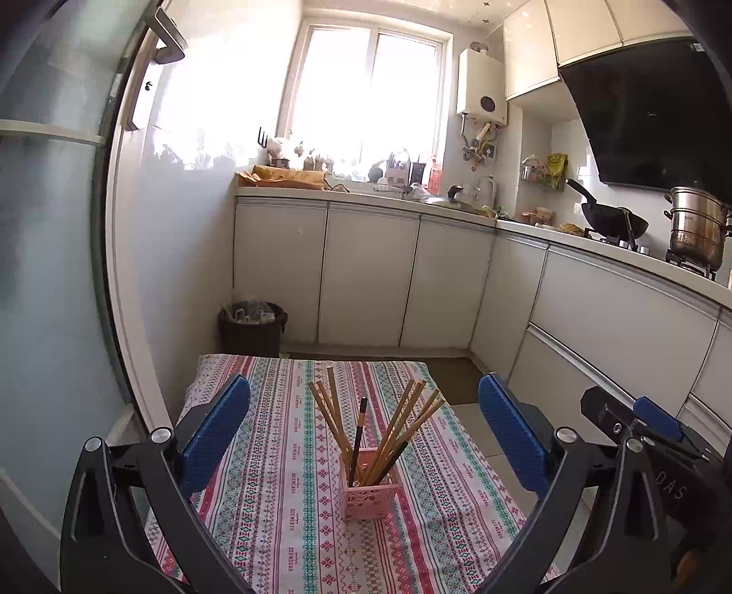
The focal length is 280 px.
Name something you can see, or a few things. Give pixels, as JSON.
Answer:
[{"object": "desk", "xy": [292, 539]}]

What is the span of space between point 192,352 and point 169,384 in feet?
0.588

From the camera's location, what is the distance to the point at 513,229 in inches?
44.39

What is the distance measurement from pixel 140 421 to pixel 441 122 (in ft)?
7.000

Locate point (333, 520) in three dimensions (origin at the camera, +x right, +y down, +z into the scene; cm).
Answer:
(-5.0, 33.8, 33.0)

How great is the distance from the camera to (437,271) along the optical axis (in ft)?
4.315

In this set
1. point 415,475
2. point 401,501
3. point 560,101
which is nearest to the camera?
point 401,501

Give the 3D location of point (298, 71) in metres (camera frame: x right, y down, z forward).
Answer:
(-0.470, -1.573, 1.433)

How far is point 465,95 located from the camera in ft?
4.549

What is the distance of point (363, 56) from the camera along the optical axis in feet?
4.829

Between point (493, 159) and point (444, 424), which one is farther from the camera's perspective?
point (493, 159)

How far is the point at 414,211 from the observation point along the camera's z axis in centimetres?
120.9

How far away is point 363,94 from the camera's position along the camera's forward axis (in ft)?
5.176

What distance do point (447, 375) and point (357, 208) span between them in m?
0.917

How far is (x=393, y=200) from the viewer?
1.175 m

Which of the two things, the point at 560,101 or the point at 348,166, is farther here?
the point at 348,166

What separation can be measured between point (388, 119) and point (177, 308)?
174.7 cm

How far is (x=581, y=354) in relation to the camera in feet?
2.378
